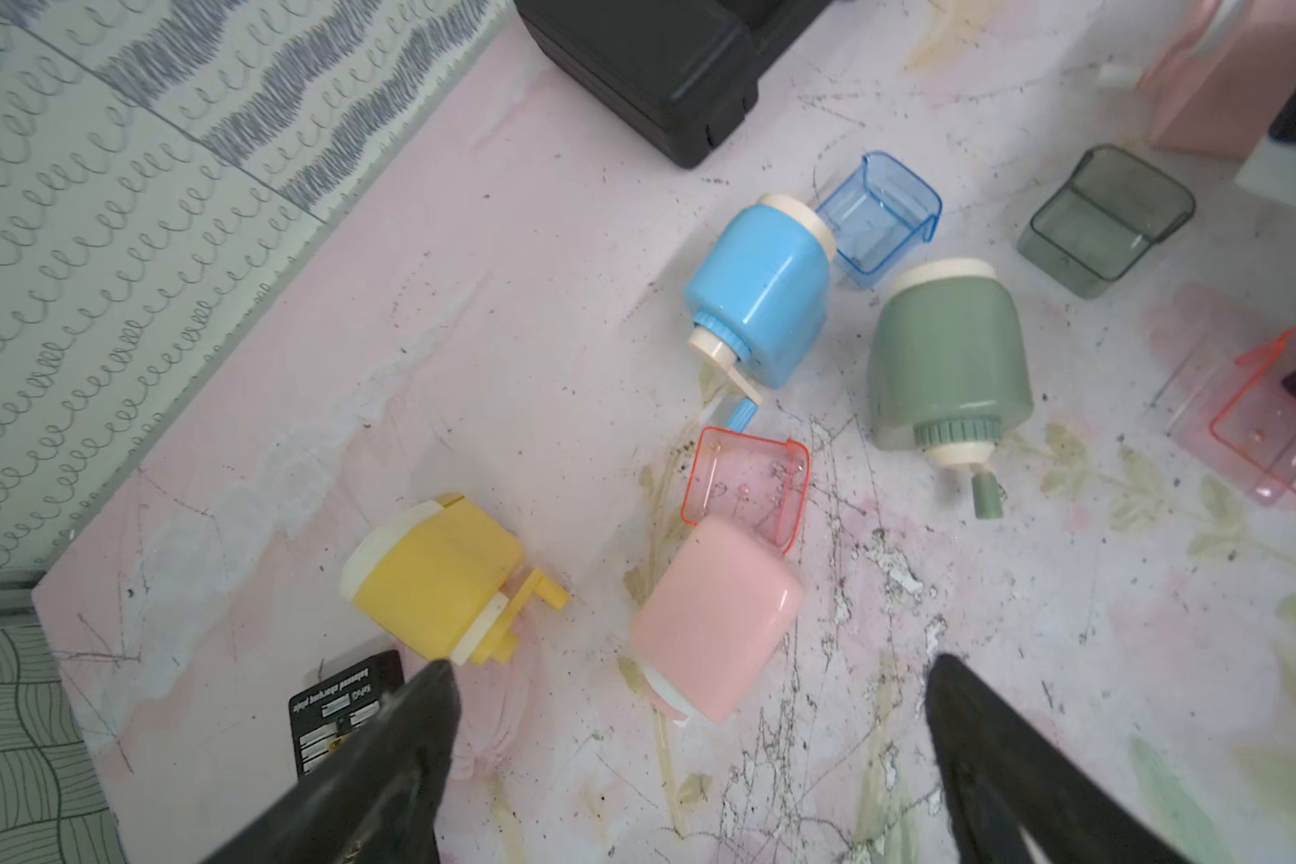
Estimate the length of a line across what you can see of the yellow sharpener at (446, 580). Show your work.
Real span ≈ 8.5 cm
Edge pixels: (381, 526), (518, 641)
Apparent span = sqrt((518 - 381)^2 + (641 - 526)^2) = 179 px
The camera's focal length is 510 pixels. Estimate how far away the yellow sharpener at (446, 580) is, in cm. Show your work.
Depth = focal length * real span / apparent span = 510 * 8.5 / 179 = 24.2 cm
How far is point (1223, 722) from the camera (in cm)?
22.0
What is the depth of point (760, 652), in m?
0.203
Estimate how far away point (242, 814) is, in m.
0.321
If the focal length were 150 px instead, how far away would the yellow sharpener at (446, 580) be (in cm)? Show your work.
Depth = focal length * real span / apparent span = 150 * 8.5 / 179 = 7.1 cm
